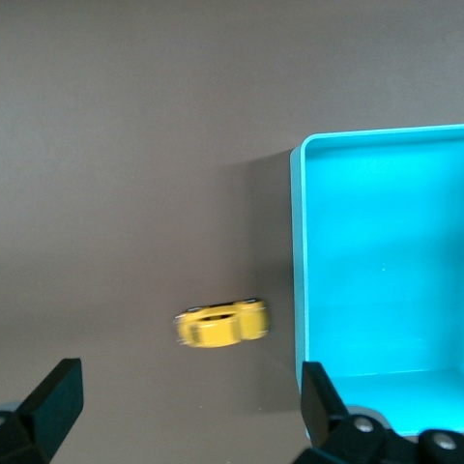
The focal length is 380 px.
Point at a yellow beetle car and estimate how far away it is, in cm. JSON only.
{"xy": [214, 326], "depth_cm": 44.2}
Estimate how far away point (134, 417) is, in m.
0.498
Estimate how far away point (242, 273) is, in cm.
46.3
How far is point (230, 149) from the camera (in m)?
0.435
